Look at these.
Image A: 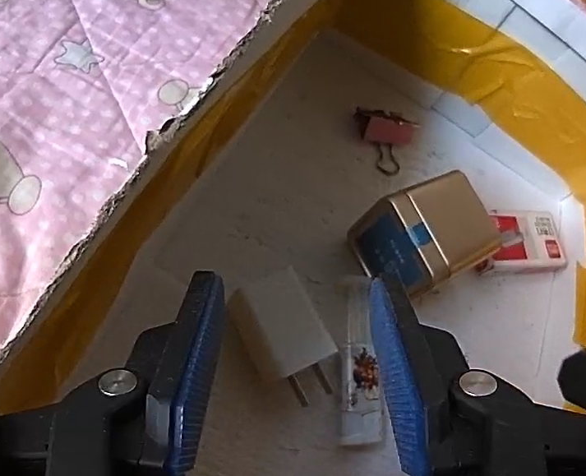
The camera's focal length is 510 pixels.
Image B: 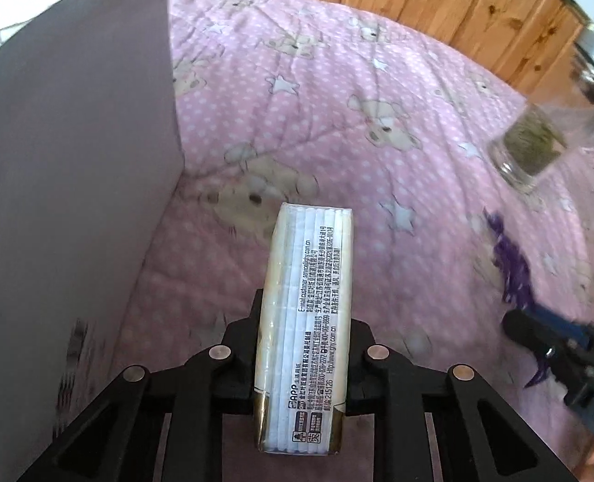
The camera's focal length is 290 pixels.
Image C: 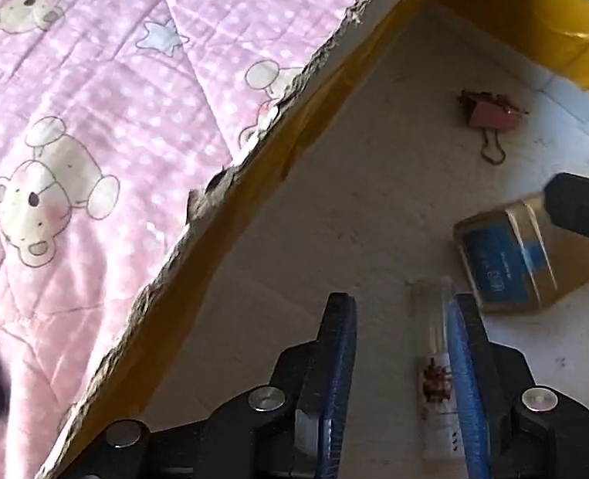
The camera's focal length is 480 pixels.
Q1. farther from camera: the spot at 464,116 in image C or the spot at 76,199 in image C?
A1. the spot at 464,116 in image C

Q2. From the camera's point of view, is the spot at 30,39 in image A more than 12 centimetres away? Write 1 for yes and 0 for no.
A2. 1

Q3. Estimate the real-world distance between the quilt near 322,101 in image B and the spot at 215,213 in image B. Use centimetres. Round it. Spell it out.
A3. twelve centimetres

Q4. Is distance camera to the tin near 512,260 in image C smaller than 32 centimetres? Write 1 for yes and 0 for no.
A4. 1

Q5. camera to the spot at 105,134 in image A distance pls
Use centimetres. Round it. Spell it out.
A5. twenty-three centimetres

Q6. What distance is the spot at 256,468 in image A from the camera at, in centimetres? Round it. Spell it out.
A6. twenty centimetres

